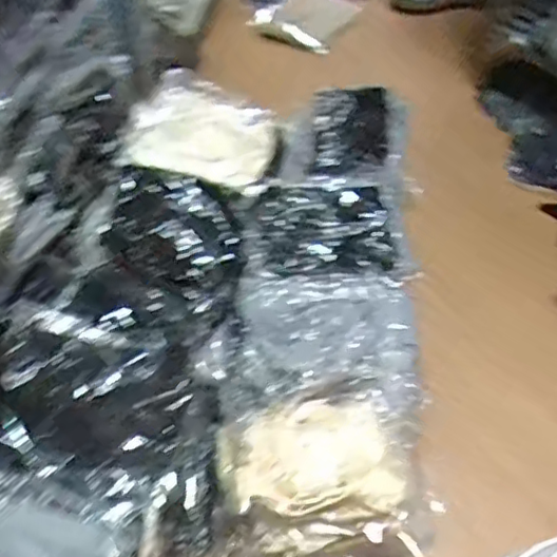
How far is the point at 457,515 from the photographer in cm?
88.8

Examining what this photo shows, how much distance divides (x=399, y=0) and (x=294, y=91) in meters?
0.39

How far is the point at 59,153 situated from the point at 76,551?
0.71 metres

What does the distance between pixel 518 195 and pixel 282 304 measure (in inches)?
27.83

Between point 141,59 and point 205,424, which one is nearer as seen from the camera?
point 205,424

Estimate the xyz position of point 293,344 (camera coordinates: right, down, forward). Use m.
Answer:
(0.020, 0.086, 0.852)

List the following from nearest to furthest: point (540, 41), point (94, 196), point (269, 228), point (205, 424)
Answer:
1. point (205, 424)
2. point (269, 228)
3. point (94, 196)
4. point (540, 41)

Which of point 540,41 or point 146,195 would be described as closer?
point 146,195

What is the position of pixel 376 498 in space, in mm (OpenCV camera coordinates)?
(108, 243, 723)

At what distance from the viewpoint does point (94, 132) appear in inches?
44.60

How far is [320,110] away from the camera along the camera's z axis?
1146 mm

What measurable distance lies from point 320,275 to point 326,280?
11 millimetres

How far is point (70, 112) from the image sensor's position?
1097mm

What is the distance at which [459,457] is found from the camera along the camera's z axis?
0.95 metres

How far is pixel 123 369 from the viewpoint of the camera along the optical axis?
760 mm

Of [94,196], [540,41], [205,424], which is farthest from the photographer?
[540,41]

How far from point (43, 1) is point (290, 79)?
90.9 centimetres

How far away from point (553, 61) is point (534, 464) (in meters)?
0.82

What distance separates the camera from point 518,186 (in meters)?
1.35

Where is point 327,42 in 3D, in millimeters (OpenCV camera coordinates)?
(127, -612, 1676)

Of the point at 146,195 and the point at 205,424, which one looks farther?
the point at 146,195

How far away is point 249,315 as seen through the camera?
909 mm

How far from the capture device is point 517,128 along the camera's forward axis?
142.6cm
